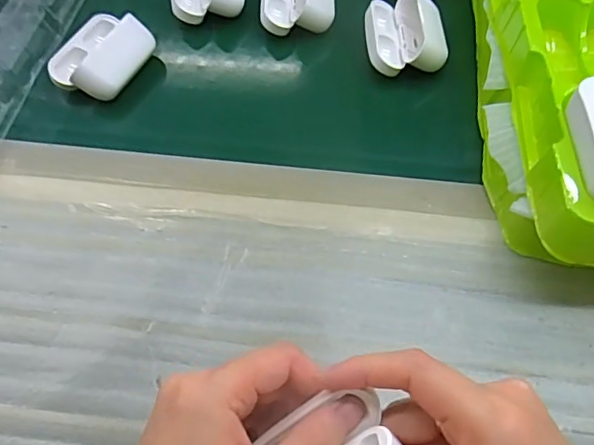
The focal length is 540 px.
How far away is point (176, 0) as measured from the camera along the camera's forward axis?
1.353 ft

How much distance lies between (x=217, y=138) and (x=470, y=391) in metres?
0.272

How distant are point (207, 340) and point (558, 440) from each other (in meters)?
0.174

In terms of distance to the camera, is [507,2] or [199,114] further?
[199,114]

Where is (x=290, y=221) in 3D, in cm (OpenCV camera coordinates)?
(-0.3, 0.0, 31.2)

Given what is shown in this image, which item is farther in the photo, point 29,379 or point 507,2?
point 507,2

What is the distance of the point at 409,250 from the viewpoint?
0.962 feet

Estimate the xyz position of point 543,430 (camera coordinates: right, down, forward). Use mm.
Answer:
(89, 75, 184)

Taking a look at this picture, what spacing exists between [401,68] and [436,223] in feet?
0.413

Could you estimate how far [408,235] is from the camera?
0.298 m

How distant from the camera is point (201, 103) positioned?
1.273 feet

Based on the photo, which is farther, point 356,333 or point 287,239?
point 287,239

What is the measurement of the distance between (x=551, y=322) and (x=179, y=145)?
0.277 m

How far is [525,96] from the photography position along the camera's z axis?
28.9 cm

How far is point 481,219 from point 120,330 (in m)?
0.207

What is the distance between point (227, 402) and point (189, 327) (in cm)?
9.3

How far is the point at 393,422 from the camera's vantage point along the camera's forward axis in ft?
0.665

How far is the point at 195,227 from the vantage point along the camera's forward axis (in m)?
0.316

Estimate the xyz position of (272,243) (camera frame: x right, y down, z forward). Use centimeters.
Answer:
(-1.3, 1.2, 30.6)

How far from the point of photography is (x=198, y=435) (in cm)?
19.3

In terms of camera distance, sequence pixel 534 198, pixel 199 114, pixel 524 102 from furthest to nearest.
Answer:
pixel 199 114 → pixel 524 102 → pixel 534 198

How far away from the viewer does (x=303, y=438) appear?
19.9 centimetres

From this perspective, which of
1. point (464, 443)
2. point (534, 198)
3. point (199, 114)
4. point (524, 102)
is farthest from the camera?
point (199, 114)
